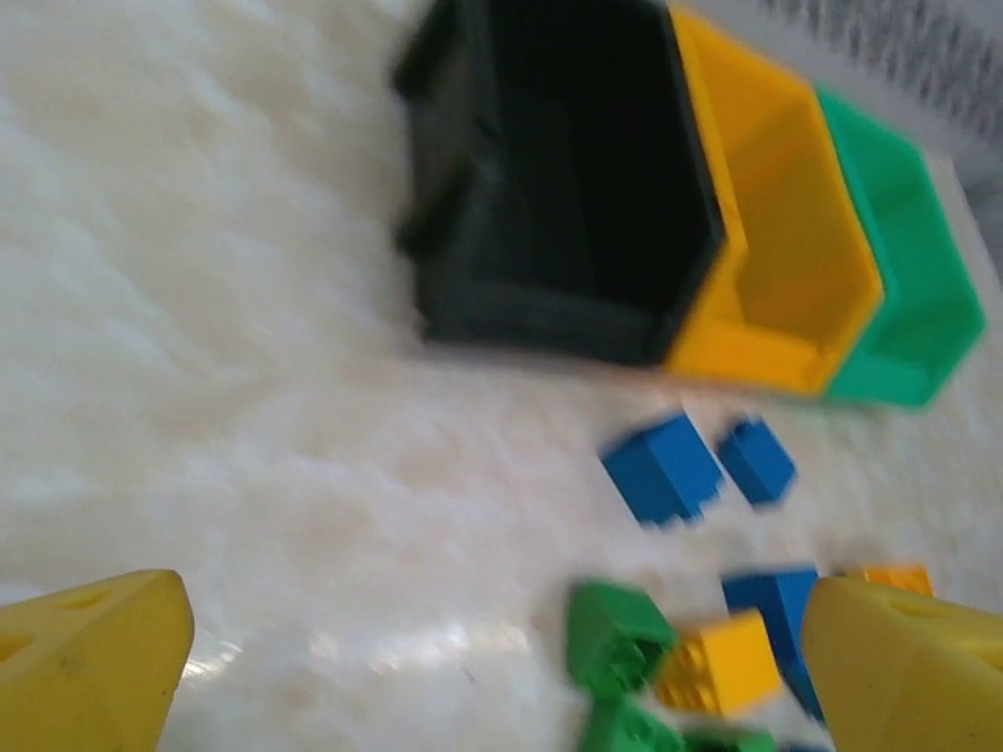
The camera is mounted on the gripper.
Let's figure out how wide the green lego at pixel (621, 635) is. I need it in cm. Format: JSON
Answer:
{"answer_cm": 4.1}
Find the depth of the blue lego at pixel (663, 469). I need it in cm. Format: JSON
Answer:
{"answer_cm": 26.2}
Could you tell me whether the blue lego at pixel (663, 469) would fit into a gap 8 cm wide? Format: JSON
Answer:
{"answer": true}
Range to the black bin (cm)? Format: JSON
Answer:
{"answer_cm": 32.2}
